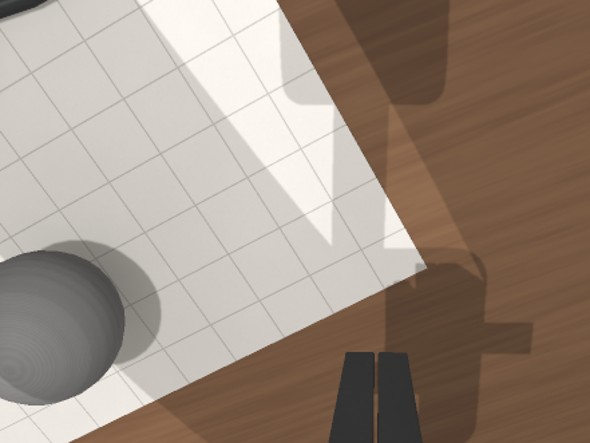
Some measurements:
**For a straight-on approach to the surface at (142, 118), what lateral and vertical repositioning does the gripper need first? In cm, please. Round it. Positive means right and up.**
-7, +4

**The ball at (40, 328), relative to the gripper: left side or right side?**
left

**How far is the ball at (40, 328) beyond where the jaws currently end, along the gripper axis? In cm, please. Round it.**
4

